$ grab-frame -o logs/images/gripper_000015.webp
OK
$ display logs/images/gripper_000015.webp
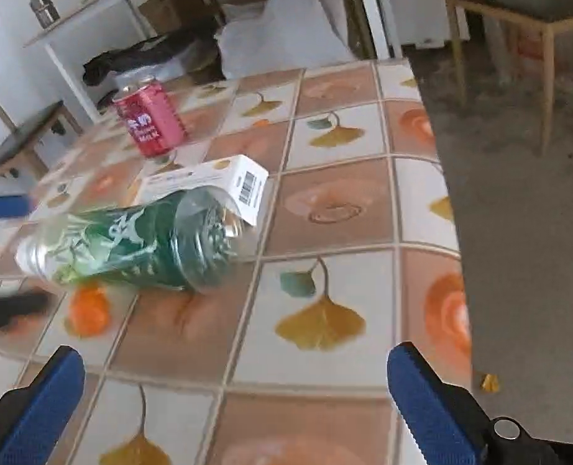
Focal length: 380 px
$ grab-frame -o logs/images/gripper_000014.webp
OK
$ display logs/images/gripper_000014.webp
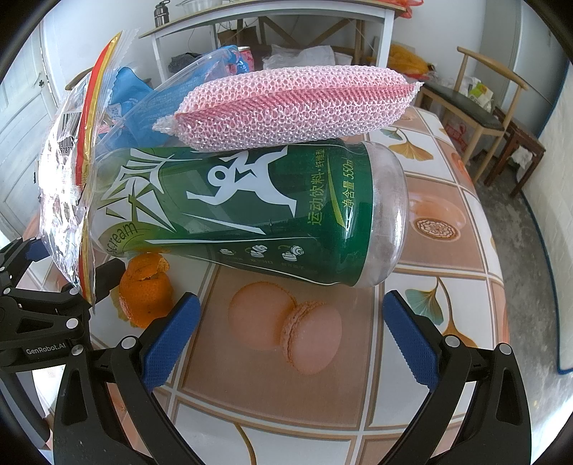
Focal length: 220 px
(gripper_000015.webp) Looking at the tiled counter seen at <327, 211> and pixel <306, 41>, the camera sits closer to the tiled counter seen at <327, 211>.
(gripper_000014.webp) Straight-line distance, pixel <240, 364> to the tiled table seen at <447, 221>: 7in.
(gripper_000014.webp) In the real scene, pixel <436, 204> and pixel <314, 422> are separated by 7in, point to point.
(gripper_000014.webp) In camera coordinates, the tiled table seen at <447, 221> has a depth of 6in.
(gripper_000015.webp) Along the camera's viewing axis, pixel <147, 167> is 16in out.
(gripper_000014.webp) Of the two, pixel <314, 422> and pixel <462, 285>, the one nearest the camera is pixel <314, 422>.
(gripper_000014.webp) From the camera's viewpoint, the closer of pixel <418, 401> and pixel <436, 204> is pixel <418, 401>.
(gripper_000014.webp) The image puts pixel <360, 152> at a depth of 3in.
